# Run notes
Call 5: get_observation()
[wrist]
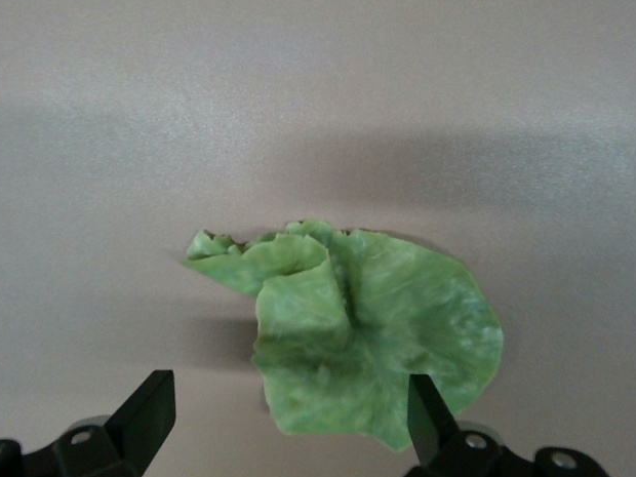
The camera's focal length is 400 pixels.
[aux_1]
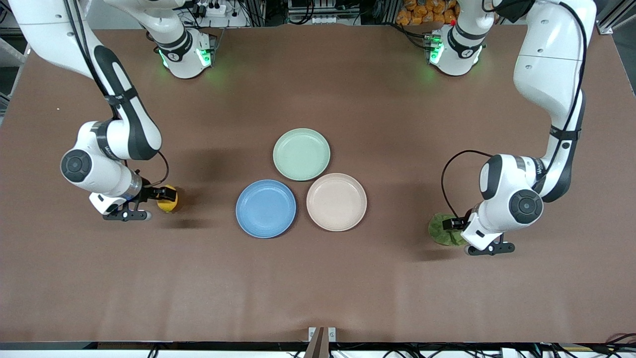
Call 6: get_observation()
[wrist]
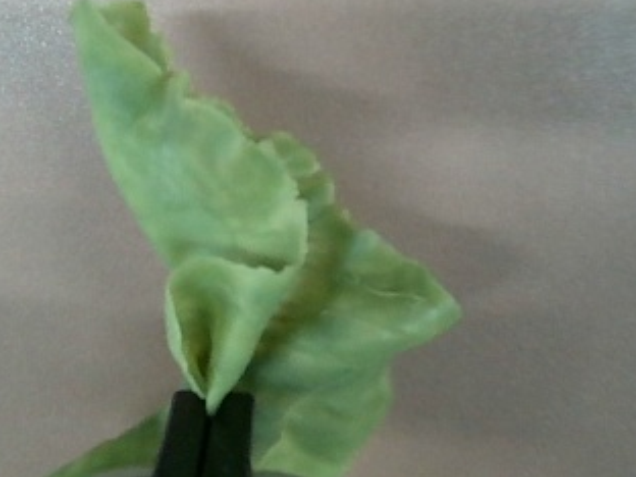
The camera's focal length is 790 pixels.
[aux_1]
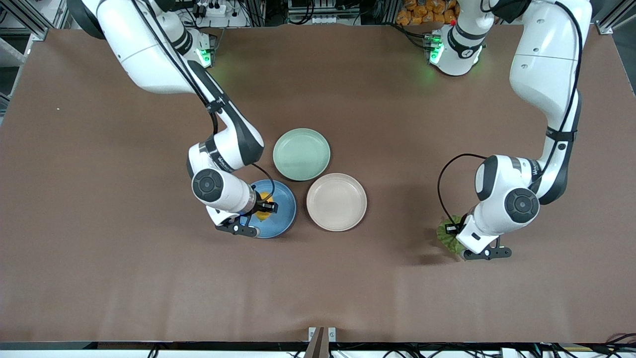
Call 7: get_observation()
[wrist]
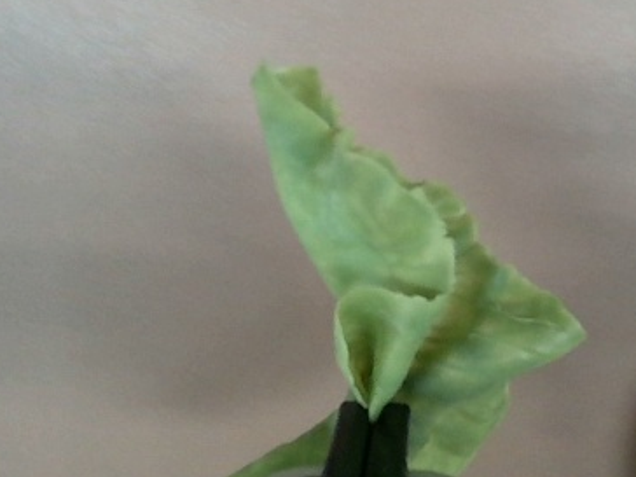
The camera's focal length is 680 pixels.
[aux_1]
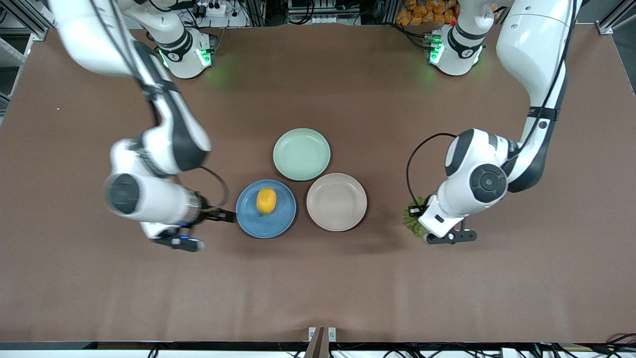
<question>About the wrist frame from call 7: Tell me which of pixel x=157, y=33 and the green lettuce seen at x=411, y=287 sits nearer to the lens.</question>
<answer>the green lettuce seen at x=411, y=287</answer>
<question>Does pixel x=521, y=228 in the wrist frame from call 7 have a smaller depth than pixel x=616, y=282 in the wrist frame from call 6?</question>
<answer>no</answer>
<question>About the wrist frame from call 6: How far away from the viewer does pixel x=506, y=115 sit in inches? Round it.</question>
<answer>8 inches</answer>
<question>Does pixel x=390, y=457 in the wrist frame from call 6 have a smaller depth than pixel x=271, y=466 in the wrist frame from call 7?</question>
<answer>no</answer>
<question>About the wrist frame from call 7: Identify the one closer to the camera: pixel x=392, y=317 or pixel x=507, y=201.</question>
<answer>pixel x=392, y=317</answer>
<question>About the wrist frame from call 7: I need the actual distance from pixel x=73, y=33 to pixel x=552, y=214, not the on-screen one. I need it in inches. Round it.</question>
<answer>8 inches</answer>
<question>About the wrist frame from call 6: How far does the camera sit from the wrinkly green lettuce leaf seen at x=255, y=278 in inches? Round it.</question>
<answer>6 inches</answer>
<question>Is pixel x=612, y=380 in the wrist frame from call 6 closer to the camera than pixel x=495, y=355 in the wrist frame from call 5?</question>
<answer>no</answer>
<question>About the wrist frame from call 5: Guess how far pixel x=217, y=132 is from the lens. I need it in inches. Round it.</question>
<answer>7 inches</answer>
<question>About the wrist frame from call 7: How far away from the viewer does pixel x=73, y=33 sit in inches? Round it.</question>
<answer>11 inches</answer>
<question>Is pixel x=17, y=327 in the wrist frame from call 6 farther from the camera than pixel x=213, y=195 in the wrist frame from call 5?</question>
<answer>yes</answer>
